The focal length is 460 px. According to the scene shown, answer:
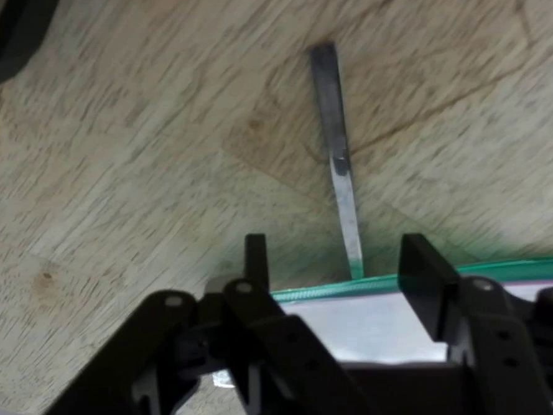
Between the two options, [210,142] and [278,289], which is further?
[278,289]

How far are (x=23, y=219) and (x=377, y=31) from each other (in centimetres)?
13.9

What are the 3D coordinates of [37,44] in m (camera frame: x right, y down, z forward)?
(-0.066, -0.045, 0.122)

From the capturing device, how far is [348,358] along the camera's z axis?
8.86 inches

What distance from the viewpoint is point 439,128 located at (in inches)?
5.95

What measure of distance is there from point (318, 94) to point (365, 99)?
15 mm

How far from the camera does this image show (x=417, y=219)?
0.580ft

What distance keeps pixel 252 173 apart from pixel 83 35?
67 mm

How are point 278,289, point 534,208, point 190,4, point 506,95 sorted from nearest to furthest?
point 190,4
point 506,95
point 534,208
point 278,289

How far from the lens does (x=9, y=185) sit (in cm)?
15.6

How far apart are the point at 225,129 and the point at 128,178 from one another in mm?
39

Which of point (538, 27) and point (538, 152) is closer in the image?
point (538, 27)

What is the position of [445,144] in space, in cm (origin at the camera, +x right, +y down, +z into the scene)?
(5.6, -2.1, 15.6)

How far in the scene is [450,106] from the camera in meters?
0.15

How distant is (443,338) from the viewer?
0.455ft

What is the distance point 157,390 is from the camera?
97mm

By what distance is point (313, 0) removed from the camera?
0.12 metres
